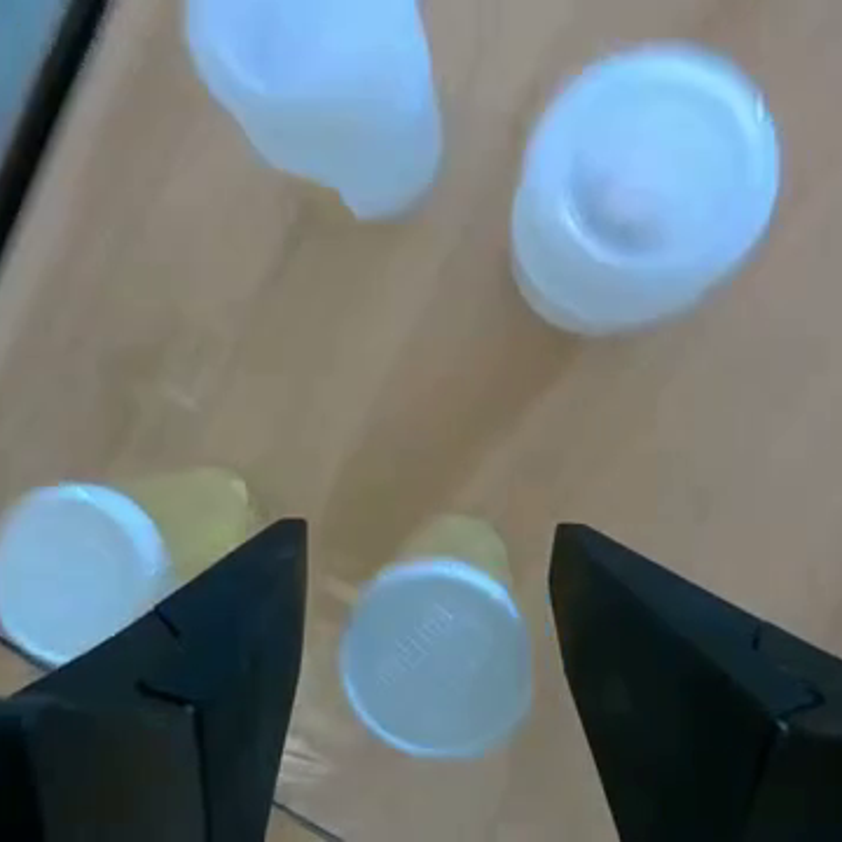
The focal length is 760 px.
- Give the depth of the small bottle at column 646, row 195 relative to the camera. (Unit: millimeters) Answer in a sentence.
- The small bottle at column 646, row 195 has a depth from the camera of 98 mm.
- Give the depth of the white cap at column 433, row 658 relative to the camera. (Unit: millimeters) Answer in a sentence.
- The white cap at column 433, row 658 has a depth from the camera of 104 mm.
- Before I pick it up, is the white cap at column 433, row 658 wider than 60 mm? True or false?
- false
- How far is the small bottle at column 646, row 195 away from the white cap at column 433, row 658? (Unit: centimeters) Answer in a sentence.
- From the small bottle at column 646, row 195 to the white cap at column 433, row 658 it is 7 cm.
